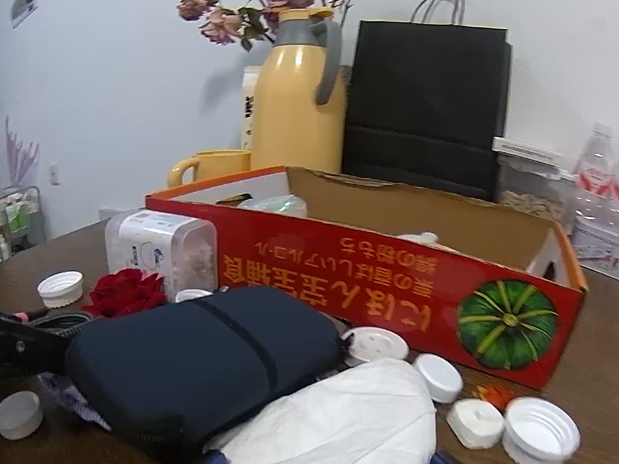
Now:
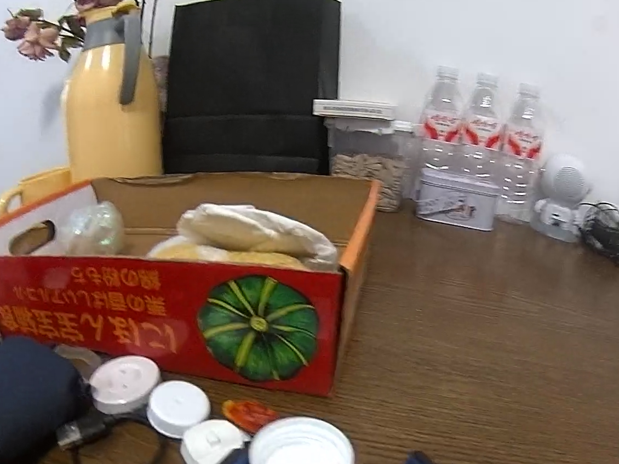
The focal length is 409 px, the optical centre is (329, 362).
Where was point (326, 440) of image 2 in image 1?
[559, 417]
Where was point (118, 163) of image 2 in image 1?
[305, 157]
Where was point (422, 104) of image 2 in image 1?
[578, 155]
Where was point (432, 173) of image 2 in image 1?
[585, 221]
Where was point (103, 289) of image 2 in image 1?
[371, 263]
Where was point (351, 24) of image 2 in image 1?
[520, 69]
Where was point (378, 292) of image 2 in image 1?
hidden
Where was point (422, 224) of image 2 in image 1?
hidden
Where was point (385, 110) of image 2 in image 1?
[555, 158]
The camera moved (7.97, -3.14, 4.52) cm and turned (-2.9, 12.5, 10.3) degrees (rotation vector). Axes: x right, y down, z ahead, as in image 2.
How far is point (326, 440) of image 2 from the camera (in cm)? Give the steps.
Same point in image 1: (559, 417)
Lens distortion: too large to triangulate
Estimated depth ~ 16.4 cm
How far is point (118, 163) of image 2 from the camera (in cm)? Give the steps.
Same point in image 1: (305, 157)
Lens distortion: too large to triangulate
Estimated depth ~ 43.5 cm
